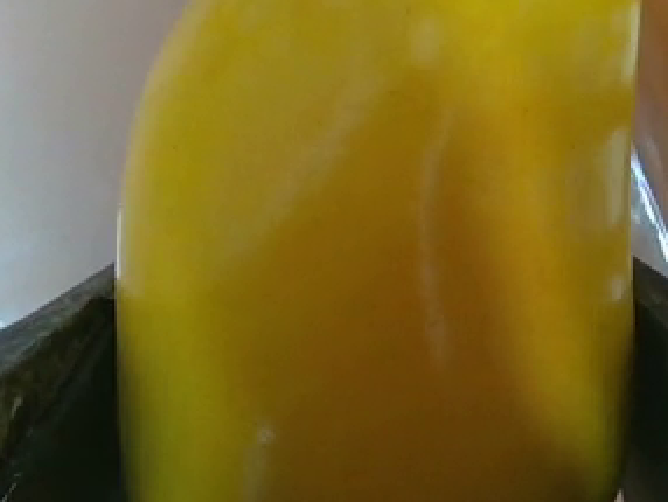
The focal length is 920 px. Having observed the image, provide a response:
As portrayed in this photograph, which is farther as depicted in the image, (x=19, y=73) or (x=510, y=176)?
(x=19, y=73)

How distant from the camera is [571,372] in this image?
0.110 metres

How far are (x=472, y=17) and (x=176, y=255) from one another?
45 millimetres

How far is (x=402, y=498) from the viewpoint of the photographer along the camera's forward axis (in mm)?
119

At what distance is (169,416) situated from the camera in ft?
0.369

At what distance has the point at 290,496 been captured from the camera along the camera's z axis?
0.388 ft

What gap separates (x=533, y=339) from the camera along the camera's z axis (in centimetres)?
11.0

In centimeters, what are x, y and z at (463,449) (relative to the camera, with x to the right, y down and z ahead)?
(1.6, 2.4, 11.5)

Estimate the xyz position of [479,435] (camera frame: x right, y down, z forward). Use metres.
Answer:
(0.018, 0.022, 0.114)

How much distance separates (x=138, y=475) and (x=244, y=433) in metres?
0.015

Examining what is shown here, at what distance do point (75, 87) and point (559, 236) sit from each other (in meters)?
0.081

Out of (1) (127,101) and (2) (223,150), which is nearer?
(2) (223,150)

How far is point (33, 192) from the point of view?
0.152 meters

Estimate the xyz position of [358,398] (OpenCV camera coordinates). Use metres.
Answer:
(0.003, 0.018, 0.116)

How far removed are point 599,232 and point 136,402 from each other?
0.201 ft

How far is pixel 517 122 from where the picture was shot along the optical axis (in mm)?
107

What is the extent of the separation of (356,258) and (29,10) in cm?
7.0

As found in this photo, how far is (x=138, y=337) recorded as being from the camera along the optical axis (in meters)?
0.115

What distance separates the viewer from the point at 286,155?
0.107 metres

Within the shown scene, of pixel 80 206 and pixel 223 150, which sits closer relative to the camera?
pixel 223 150
